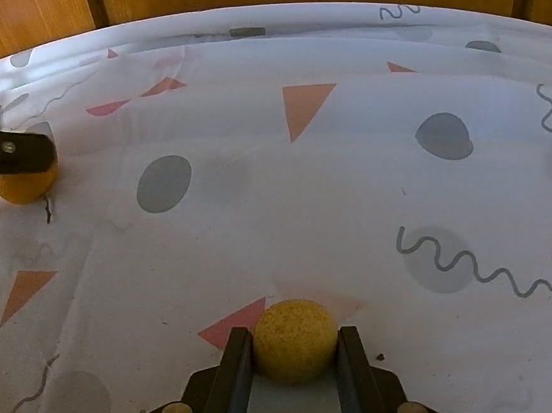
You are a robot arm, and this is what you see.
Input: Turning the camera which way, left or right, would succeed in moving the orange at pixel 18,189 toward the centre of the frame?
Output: left
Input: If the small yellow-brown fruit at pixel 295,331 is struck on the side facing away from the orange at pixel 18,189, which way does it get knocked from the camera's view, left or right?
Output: left
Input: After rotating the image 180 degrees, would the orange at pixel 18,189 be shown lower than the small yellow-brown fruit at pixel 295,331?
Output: yes
